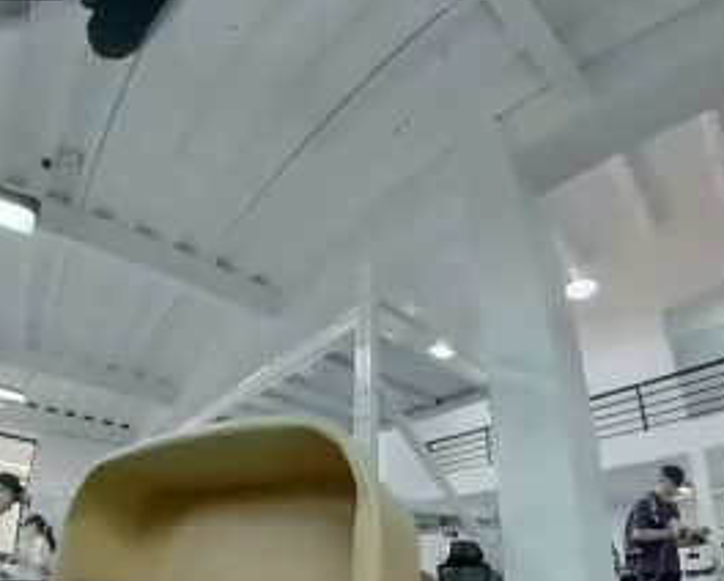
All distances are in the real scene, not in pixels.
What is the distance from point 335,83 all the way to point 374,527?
1694 millimetres

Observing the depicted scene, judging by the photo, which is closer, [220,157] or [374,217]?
[220,157]

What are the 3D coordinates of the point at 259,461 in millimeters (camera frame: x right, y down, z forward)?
(-38, 59, 137)

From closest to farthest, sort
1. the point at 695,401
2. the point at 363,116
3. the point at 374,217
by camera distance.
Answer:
the point at 363,116, the point at 374,217, the point at 695,401

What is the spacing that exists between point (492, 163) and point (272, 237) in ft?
3.80

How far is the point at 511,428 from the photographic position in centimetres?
100.3

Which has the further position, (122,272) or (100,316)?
(100,316)

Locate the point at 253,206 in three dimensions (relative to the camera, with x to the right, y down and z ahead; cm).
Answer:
(-51.3, -41.1, 205.2)

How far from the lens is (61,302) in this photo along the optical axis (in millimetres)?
2597

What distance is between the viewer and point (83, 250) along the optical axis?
77.73 inches

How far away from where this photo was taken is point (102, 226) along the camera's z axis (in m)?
2.02

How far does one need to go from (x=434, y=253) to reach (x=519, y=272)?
0.71 metres

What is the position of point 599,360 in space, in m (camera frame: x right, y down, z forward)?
(3.687, 0.909, 5.871)

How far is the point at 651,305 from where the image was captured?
5637 mm

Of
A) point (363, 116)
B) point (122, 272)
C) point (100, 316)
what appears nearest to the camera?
point (363, 116)

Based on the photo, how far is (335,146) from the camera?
178.6cm

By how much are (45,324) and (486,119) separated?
3168 millimetres

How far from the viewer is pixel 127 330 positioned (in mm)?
2908

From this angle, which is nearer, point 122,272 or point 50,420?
point 122,272

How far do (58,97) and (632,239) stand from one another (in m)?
6.90

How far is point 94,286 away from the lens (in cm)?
249.7

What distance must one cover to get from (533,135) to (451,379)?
3.041 feet

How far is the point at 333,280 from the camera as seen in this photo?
215.1cm
